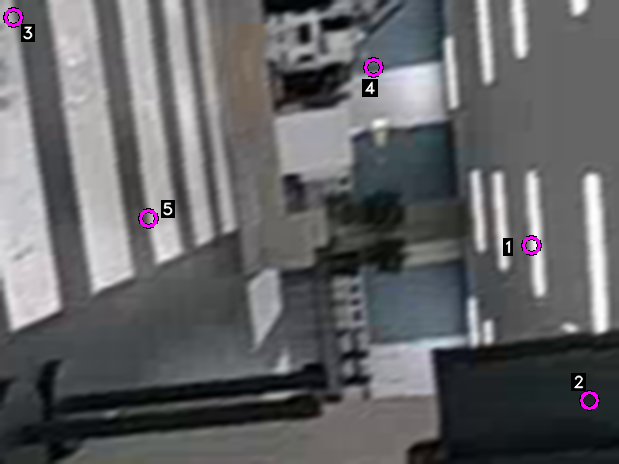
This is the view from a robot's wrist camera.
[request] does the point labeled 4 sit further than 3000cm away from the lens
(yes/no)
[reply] no
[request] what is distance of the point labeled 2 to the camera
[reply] 148cm
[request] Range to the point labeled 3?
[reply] 271cm
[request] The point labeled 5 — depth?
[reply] 401cm
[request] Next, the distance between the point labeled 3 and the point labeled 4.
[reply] 1265cm
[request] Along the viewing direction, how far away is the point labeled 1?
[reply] 874cm
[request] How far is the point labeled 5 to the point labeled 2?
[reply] 285cm
